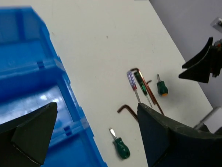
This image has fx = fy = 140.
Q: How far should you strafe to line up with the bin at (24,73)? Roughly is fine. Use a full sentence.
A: To be in line with the bin at (24,73), the fingertips should slide 15 centimetres to the left.
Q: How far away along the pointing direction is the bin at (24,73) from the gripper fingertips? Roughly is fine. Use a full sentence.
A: Measured along the approach axis, the fingertips are short of the bin at (24,73) by 13 centimetres.
